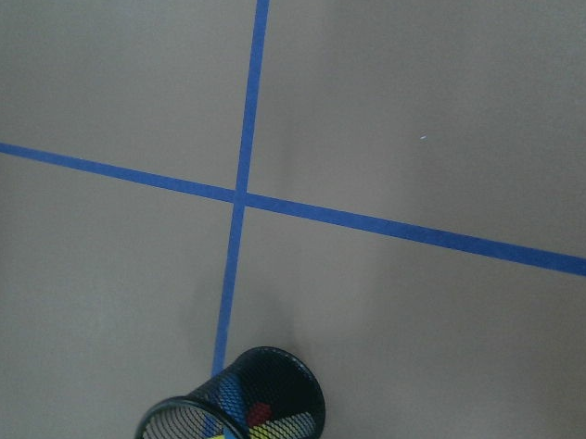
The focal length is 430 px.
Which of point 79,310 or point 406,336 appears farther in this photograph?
point 79,310

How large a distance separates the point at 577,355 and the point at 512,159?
0.381 ft

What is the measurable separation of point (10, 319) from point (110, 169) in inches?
8.33

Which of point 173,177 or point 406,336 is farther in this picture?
point 173,177

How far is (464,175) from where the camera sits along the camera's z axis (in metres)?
0.26

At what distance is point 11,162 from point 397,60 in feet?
1.27

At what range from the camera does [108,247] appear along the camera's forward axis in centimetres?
38.1

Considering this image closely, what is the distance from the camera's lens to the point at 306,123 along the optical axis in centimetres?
29.8

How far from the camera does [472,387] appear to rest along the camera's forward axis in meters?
0.26

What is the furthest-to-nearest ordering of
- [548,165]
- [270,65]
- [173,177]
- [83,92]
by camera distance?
[83,92], [173,177], [270,65], [548,165]

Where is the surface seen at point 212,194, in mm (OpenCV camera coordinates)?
(-62, -20, 333)

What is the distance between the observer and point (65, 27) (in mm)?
388

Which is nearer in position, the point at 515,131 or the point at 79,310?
the point at 515,131

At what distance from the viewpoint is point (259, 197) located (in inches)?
12.43

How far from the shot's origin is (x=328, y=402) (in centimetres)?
30.3

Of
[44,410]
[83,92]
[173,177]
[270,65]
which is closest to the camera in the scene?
[270,65]

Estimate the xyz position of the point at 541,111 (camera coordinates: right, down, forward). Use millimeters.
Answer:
(140, -61, 240)

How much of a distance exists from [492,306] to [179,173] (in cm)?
24.6

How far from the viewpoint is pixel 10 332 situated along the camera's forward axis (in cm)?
44.6

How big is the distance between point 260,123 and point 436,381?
0.695 feet

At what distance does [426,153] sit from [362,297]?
0.340 feet

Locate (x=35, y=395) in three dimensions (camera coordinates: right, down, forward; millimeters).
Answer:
(-262, 180, 436)

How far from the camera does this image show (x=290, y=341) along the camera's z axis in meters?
0.31
